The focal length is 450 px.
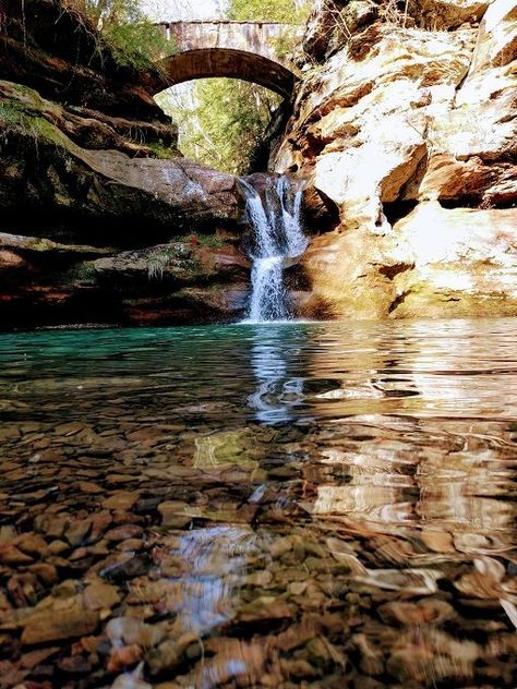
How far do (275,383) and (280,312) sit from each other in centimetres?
659

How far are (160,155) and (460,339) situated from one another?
9167mm

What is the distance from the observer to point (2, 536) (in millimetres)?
836

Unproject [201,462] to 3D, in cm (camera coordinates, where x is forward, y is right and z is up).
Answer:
(119, -15, -31)

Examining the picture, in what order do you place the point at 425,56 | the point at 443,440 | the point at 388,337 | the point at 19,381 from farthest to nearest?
the point at 425,56 → the point at 388,337 → the point at 19,381 → the point at 443,440

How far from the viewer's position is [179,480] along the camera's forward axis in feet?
3.53

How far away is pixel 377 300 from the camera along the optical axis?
833 centimetres

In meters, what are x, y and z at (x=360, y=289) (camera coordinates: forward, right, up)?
(8.32, 1.88, 1.02)

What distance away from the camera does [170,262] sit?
862 cm

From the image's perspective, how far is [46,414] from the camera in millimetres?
1761

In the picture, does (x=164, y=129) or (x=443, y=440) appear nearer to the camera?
(x=443, y=440)

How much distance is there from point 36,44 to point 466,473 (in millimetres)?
11800

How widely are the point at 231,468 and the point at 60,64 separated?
11.6 metres

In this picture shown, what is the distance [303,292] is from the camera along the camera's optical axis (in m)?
8.77

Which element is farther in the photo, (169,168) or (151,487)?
(169,168)

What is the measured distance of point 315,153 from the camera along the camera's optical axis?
41.5 ft

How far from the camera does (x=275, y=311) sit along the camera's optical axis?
8.91 meters

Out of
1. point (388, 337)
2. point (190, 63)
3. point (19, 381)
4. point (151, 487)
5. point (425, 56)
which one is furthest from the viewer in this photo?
point (190, 63)

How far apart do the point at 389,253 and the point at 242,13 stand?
12.9 metres

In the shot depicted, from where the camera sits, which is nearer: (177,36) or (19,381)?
(19,381)

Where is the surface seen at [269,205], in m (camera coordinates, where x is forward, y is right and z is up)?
(10.64, 0.27, 3.28)

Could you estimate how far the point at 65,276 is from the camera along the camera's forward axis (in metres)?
8.29

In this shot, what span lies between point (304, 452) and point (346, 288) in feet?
24.4
